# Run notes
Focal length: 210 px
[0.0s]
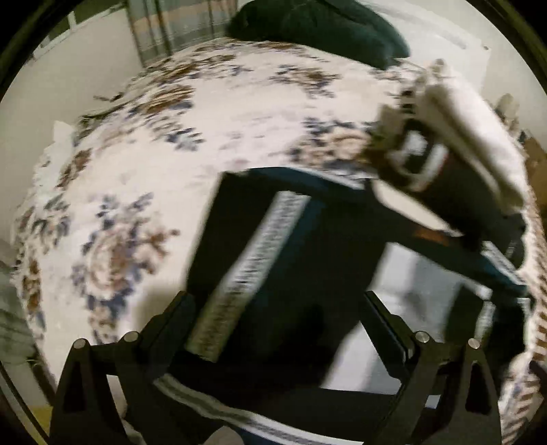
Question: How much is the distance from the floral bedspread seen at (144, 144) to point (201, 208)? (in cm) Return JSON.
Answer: {"answer_cm": 30.3}

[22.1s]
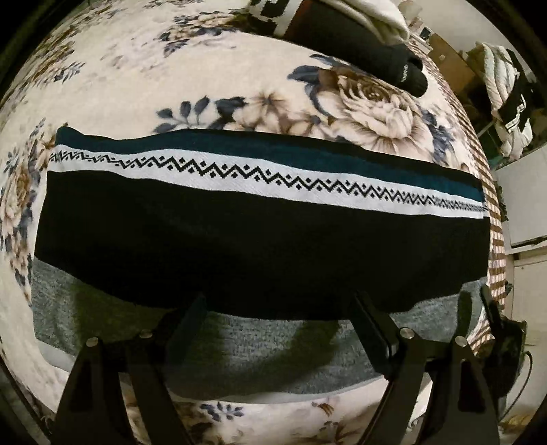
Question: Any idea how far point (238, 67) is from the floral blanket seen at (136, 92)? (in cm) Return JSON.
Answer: {"answer_cm": 12.9}

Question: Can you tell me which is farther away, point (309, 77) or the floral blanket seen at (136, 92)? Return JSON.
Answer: {"answer": "point (309, 77)"}

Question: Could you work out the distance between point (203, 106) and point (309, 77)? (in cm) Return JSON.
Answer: {"answer_cm": 13.9}

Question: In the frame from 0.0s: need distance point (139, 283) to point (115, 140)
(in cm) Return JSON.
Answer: {"answer_cm": 49.4}

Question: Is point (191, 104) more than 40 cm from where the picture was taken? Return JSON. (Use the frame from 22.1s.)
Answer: {"answer": false}

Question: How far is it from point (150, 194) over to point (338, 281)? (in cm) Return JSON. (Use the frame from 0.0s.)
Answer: {"answer_cm": 35.7}

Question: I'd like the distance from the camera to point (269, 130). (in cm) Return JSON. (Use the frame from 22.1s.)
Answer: {"answer_cm": 18.2}

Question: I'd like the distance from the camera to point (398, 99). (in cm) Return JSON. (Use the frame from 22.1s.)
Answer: {"answer_cm": 23.5}

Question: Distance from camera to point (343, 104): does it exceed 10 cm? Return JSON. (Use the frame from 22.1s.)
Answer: {"answer": true}

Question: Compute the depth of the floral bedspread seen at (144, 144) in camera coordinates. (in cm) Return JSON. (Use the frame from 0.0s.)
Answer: {"answer_cm": 42.1}

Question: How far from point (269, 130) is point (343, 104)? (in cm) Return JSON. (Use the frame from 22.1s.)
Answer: {"answer_cm": 10.8}

